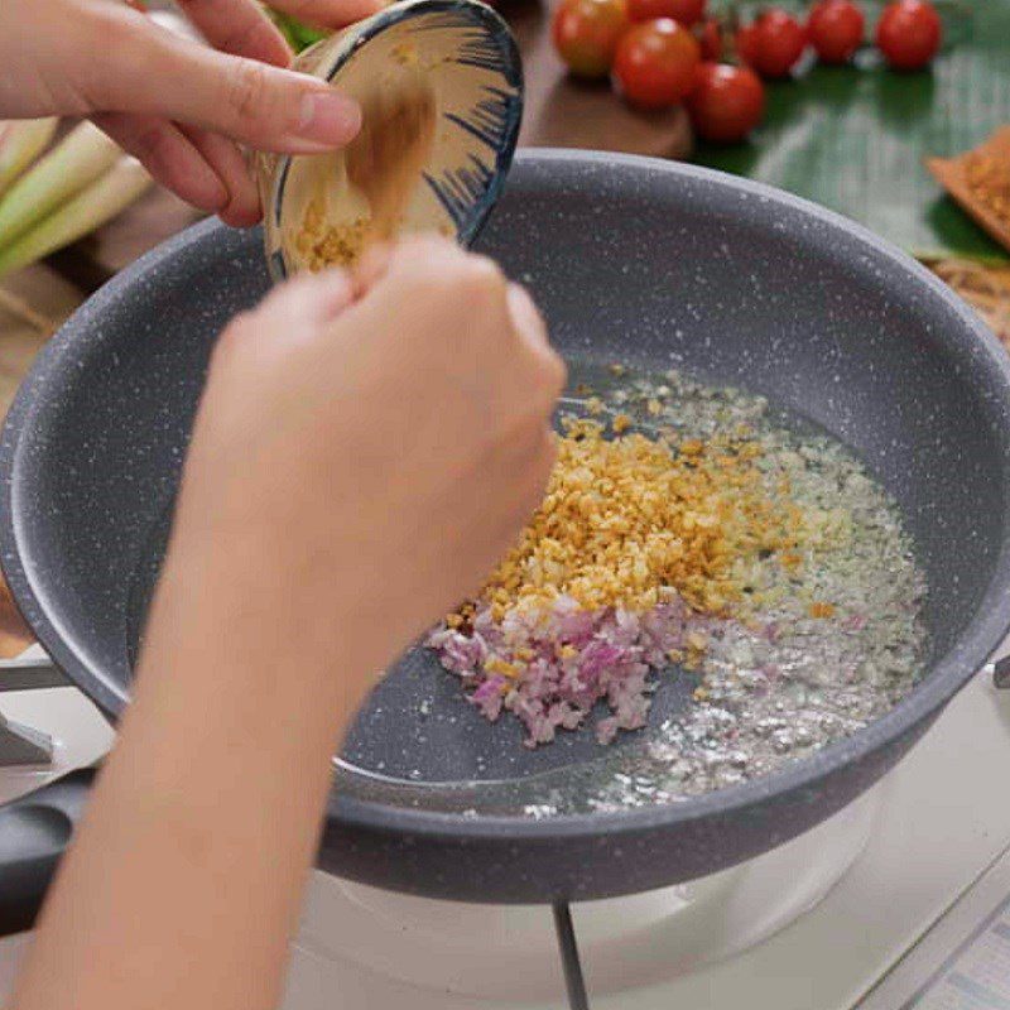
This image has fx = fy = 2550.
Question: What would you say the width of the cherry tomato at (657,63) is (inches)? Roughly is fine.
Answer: 1 inch

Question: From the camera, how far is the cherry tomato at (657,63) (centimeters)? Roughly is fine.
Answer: 78 centimeters

